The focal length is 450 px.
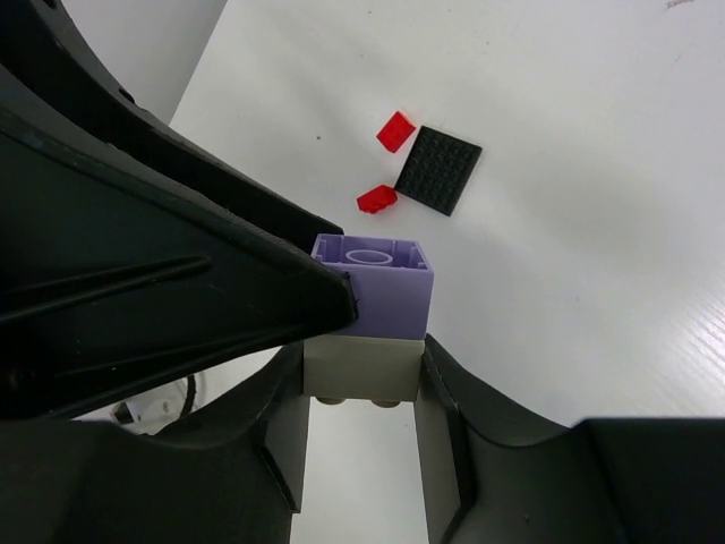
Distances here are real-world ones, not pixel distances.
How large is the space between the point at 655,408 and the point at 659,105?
0.157 meters

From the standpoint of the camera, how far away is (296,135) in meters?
0.374

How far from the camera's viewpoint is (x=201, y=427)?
2.80 inches

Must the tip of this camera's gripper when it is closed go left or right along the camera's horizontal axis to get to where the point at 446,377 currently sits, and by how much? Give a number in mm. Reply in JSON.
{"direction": "right", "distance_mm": 20}

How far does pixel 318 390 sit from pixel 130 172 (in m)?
0.074

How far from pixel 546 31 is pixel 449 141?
0.084 m

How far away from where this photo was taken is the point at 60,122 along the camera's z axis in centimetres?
8.5

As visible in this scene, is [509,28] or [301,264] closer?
[301,264]

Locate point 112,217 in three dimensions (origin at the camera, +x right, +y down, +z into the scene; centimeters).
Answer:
(-5.3, -1.2, 9.0)

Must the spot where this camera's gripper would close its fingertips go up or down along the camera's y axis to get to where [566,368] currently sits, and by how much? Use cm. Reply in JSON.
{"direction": "down", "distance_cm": 3.0}

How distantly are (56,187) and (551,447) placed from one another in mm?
96

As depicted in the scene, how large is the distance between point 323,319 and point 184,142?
0.068 meters

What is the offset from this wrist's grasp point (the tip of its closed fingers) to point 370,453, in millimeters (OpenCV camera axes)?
(3, 106, 173)

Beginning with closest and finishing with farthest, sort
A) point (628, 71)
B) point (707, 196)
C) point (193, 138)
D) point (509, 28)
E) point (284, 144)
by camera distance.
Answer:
1. point (707, 196)
2. point (628, 71)
3. point (509, 28)
4. point (284, 144)
5. point (193, 138)

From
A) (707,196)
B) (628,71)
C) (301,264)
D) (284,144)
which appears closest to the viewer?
(301,264)

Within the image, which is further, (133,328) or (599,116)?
(599,116)

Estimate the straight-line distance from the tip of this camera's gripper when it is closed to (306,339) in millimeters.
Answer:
33

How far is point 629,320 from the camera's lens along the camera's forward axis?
23.5 cm

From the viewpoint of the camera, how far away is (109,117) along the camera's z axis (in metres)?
0.120

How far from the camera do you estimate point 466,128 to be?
0.950 feet

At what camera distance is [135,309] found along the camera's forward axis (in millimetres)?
98

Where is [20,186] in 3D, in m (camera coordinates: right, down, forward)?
(-0.067, -0.017, 0.085)

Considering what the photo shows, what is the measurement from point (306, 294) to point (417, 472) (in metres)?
0.239

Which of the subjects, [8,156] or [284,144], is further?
[284,144]

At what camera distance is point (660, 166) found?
22.8cm

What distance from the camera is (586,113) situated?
0.249m

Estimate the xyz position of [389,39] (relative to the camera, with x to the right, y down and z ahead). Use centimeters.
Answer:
(1.3, -17.5, 32.5)
